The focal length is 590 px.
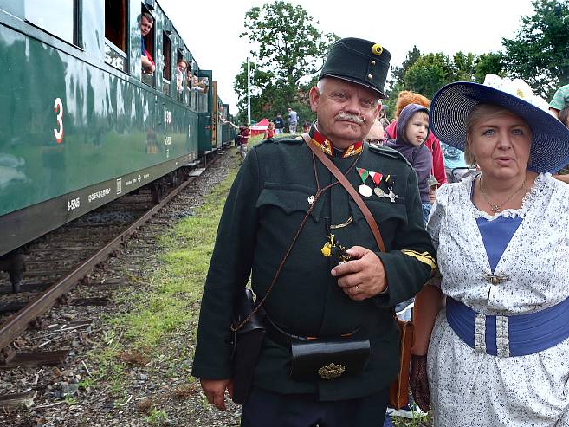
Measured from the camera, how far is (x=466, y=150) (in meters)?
2.25

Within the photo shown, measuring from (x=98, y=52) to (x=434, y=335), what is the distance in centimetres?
435

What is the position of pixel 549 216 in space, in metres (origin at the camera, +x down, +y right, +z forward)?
(0.01, 0.85, 1.87)

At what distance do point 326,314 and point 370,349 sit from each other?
0.20 metres

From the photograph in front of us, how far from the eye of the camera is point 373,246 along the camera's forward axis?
1.95 m

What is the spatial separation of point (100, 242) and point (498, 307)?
263 inches

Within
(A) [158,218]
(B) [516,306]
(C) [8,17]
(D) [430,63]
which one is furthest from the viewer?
(D) [430,63]

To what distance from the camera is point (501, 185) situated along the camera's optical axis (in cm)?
196

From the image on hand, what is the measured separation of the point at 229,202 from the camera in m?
1.99

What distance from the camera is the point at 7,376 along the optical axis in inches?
151

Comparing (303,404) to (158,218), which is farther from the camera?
(158,218)

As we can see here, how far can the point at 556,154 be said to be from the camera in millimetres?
2034

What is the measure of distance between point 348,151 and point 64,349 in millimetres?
3069

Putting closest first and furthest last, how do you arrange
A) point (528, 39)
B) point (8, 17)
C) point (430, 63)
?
point (8, 17), point (528, 39), point (430, 63)

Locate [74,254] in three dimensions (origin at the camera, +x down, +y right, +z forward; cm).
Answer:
(49, -251, 707)

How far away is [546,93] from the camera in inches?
1310

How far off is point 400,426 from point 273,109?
170 feet

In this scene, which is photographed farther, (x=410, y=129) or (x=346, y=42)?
(x=410, y=129)

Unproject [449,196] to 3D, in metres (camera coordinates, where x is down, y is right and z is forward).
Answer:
(-0.06, 0.59, 2.07)

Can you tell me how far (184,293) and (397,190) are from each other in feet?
13.1

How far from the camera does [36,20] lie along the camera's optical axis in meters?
3.91

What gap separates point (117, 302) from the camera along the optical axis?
538 cm

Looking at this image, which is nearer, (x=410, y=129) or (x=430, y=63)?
(x=410, y=129)
